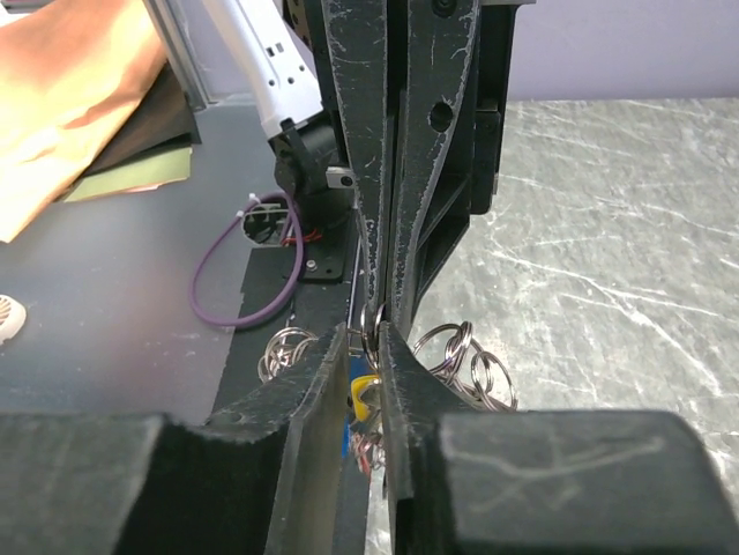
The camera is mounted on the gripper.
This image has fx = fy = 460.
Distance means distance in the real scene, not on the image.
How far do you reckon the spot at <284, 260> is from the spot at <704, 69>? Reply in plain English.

About 68.6 cm, straight-line.

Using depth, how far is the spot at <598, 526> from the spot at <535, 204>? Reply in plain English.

57.5 cm

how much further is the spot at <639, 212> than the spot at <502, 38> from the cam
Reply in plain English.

It's 37.9 cm farther away.

